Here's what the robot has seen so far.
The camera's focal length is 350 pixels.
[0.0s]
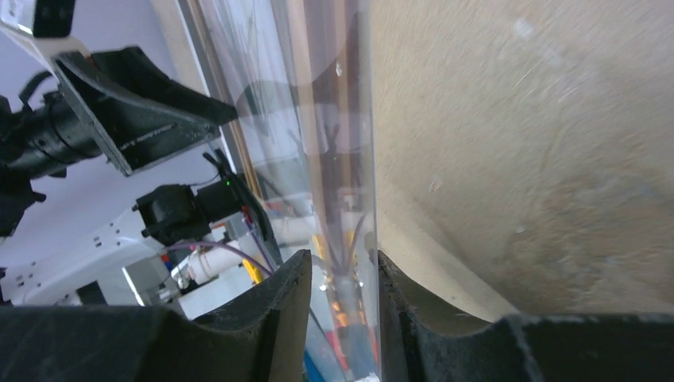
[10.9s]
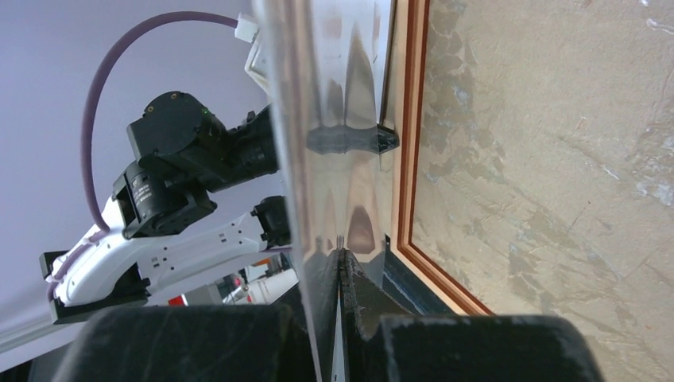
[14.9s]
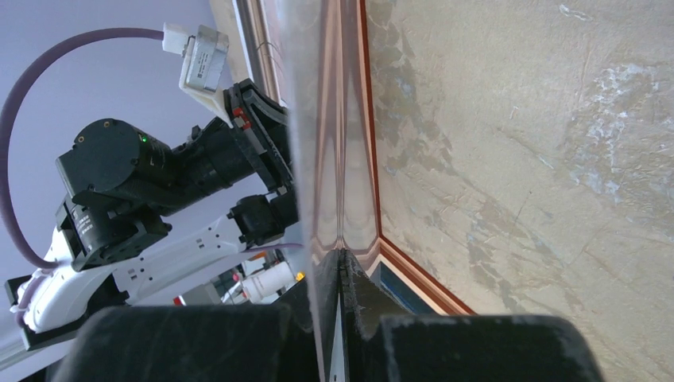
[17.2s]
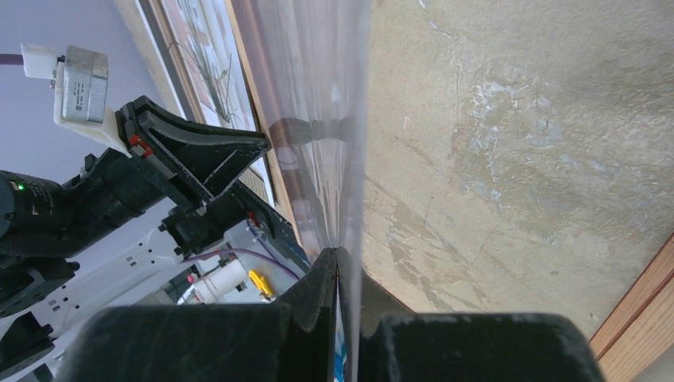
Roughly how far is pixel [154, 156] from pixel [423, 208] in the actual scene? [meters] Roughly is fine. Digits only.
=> 0.22
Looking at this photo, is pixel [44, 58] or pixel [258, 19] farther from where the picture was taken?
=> pixel [258, 19]
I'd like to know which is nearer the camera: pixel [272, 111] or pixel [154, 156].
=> pixel [154, 156]
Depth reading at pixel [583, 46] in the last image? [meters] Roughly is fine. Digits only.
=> 0.13
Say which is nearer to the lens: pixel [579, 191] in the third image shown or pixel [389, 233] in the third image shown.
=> pixel [579, 191] in the third image shown
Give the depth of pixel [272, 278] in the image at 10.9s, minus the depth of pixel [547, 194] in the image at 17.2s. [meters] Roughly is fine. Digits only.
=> 0.99
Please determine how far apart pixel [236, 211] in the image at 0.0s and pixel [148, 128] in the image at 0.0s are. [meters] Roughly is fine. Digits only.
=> 0.29
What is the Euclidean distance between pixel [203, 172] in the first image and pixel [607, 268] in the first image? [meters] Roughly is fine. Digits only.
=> 0.86
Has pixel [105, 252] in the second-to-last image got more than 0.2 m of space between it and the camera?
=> yes
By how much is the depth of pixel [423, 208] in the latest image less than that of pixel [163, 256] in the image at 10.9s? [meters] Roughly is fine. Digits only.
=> 0.28
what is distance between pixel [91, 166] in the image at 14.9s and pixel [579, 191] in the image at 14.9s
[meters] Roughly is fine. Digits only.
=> 0.33
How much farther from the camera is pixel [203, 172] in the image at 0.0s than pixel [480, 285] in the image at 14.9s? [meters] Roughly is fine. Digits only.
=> 0.51
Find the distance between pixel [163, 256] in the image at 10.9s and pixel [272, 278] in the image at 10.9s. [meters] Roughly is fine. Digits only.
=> 0.66
